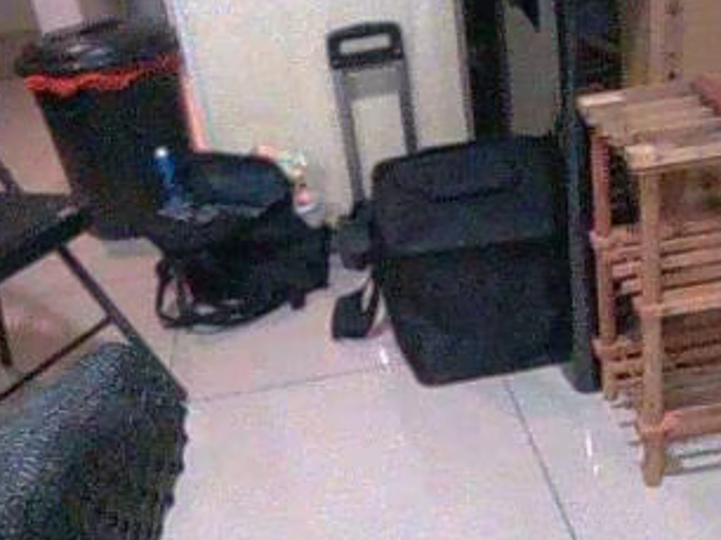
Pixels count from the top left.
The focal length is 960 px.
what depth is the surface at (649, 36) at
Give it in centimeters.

117.8 centimeters

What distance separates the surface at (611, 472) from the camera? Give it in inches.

46.8 inches

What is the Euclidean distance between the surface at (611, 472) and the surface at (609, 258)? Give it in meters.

0.272 meters

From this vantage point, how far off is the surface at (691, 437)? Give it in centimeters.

121.9 centimeters

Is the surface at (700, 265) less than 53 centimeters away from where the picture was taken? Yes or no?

no

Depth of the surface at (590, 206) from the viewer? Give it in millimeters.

1235 millimeters

